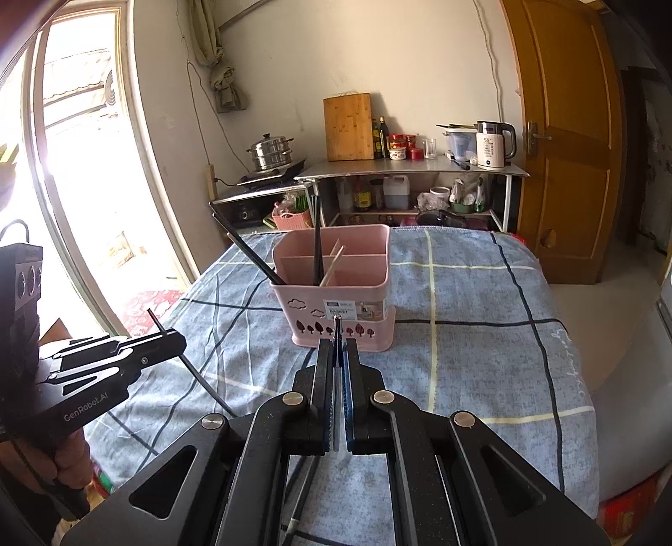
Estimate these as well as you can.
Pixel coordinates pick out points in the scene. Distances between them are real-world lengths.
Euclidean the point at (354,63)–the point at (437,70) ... 515 millimetres.
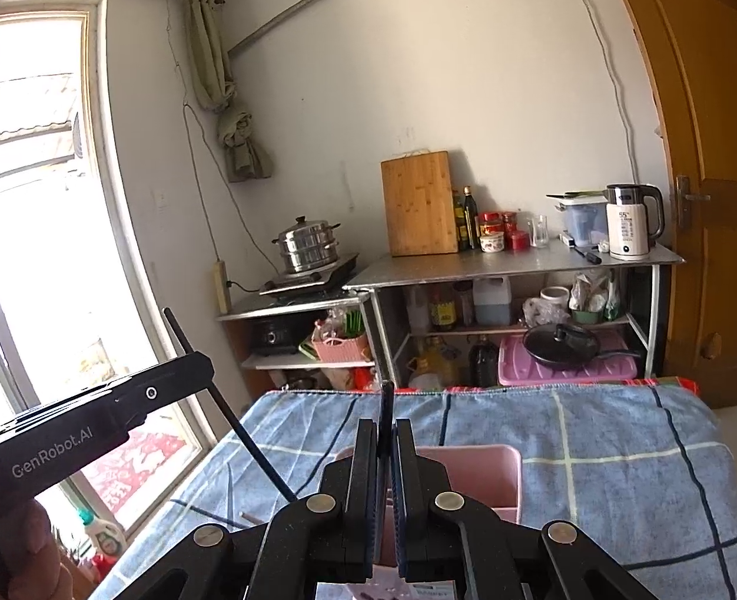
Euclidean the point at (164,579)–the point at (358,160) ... 1721 millimetres.
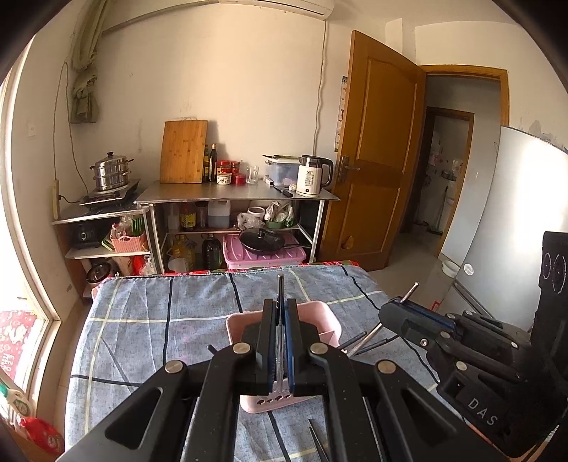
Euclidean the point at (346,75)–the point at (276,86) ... 632 millimetres.
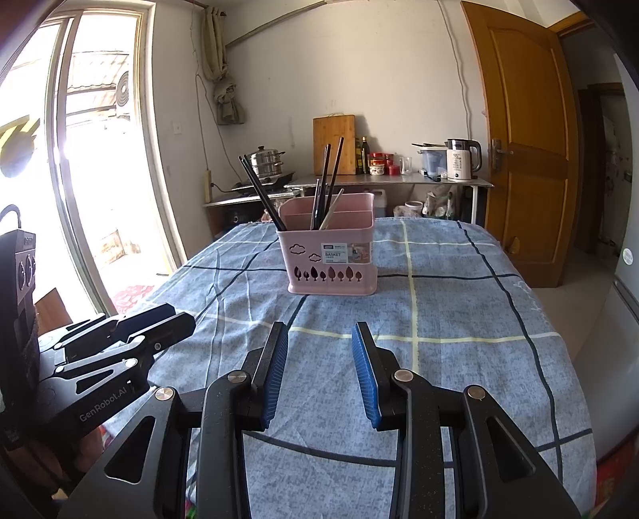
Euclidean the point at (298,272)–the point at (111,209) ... 3610 millimetres.
